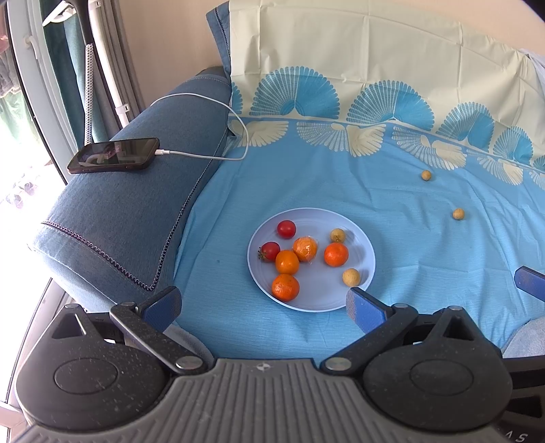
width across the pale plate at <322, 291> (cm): 19.7
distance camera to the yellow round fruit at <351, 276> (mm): 348
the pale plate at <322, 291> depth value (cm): 35.5
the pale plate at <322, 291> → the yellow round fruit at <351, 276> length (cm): 4.7
